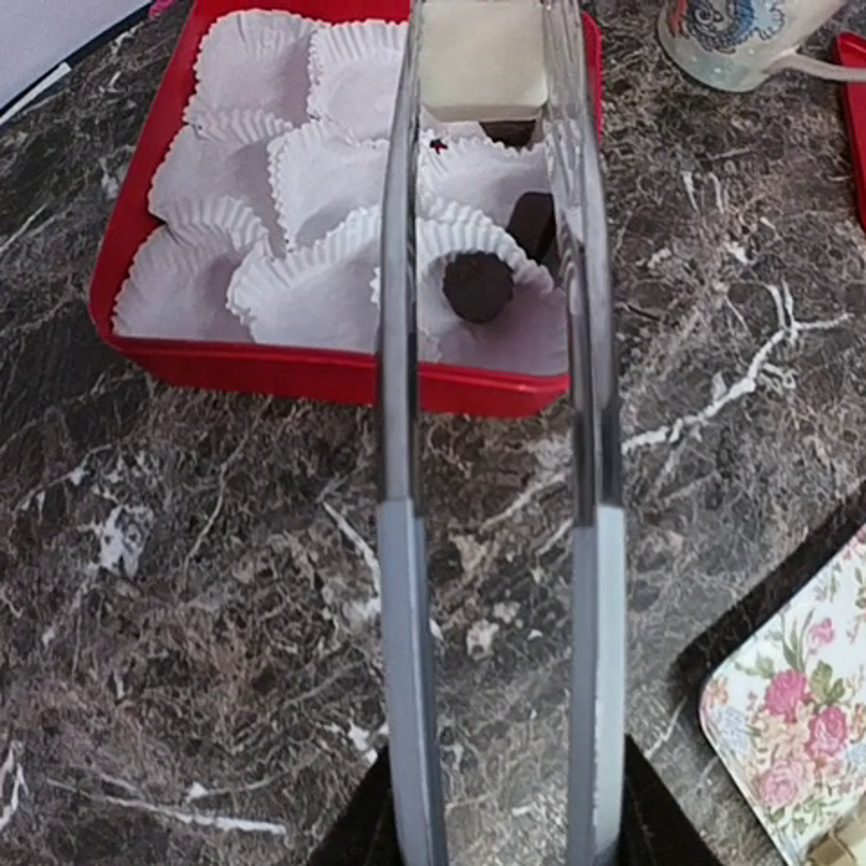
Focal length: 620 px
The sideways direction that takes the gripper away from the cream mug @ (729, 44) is left.
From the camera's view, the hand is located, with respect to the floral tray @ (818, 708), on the left.
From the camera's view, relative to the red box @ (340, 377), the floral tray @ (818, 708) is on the right.
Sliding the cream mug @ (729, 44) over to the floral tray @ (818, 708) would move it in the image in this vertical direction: down.
